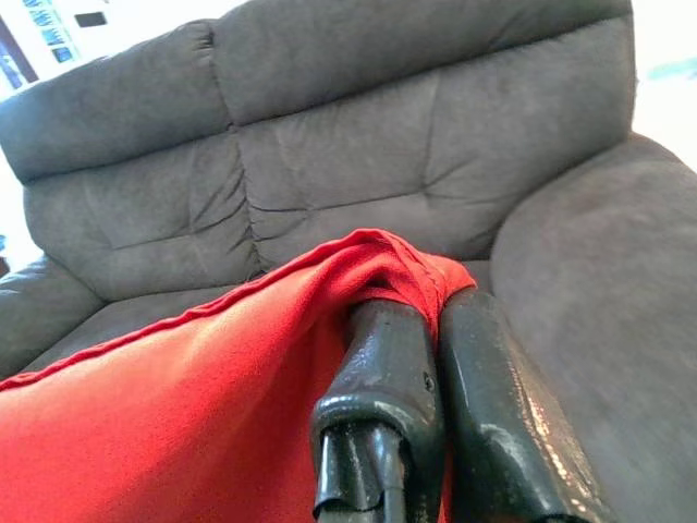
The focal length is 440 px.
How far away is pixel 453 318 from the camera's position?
0.242 feet

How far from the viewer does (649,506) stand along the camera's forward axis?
269 mm

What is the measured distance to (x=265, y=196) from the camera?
2.872 ft

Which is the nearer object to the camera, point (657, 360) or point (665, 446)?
point (665, 446)

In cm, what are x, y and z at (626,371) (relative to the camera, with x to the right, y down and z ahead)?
(21.9, 9.0, 34.3)

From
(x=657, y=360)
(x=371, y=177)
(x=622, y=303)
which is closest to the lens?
(x=657, y=360)

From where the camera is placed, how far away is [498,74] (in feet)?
2.19

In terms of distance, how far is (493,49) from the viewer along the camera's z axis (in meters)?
0.67

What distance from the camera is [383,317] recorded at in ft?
0.24

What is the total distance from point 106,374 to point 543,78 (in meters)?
0.71

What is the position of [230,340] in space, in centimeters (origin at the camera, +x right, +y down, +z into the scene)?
(-2.2, 1.6, 8.4)

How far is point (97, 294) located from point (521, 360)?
3.885 ft

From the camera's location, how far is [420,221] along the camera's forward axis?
29.54 inches

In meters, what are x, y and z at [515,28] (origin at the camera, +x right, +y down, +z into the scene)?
(0.249, -0.336, 0.646)

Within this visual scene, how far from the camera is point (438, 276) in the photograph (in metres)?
0.09

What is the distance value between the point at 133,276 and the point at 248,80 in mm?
513

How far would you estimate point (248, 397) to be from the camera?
81 millimetres

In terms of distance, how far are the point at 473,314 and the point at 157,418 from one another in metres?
0.06

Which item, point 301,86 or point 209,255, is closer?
point 301,86

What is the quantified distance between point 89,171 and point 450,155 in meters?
0.82

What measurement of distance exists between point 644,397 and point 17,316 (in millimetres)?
1107

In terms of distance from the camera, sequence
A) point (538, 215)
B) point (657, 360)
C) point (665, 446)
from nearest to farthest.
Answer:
point (665, 446) < point (657, 360) < point (538, 215)

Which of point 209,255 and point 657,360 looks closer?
point 657,360
